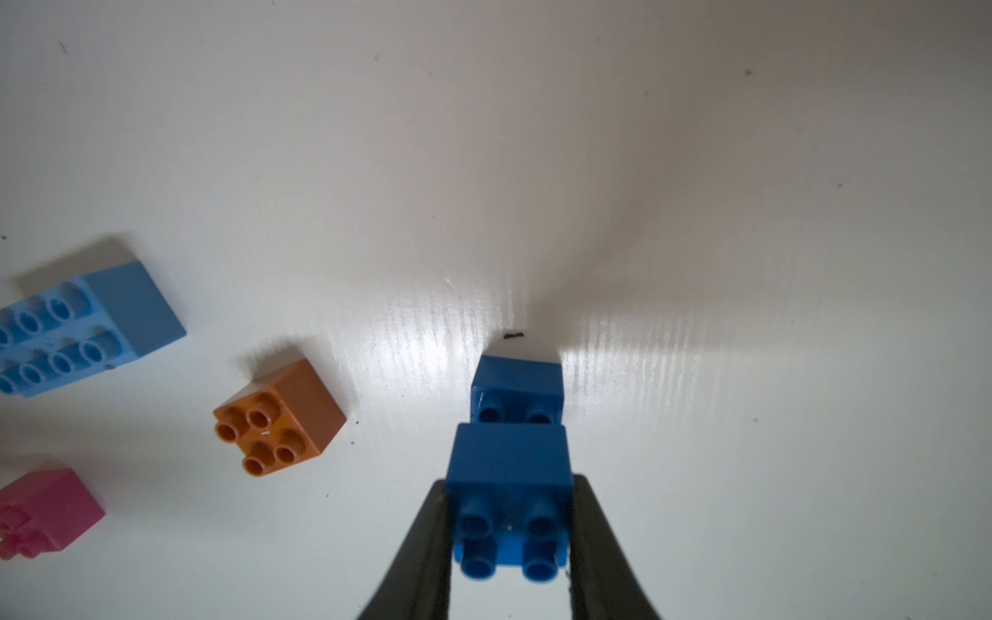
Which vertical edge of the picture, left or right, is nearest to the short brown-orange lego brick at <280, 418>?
left
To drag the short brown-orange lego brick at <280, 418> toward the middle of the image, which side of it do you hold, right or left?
right
